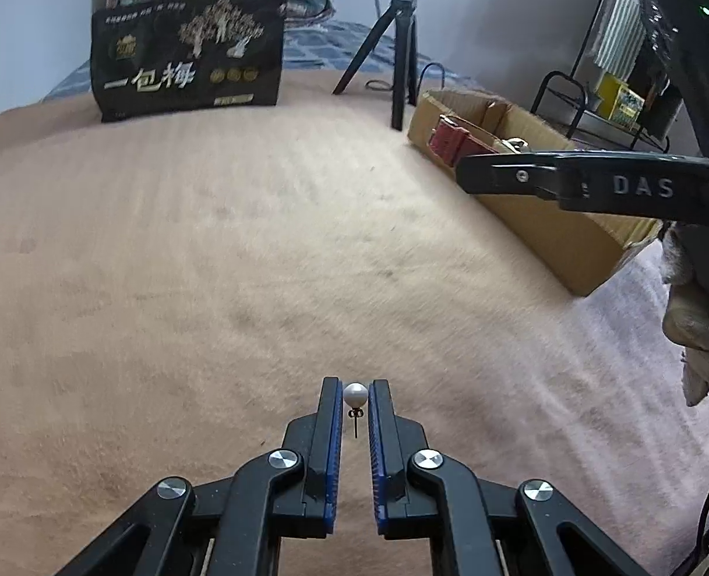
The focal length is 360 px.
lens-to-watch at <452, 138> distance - 6.5 inches
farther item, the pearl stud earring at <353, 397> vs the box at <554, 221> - the box
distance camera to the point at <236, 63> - 13.5 inches
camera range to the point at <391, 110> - 17.9 inches
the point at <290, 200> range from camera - 10.5 inches
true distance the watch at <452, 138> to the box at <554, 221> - 5.5 inches
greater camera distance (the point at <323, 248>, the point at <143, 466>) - the point at <323, 248>
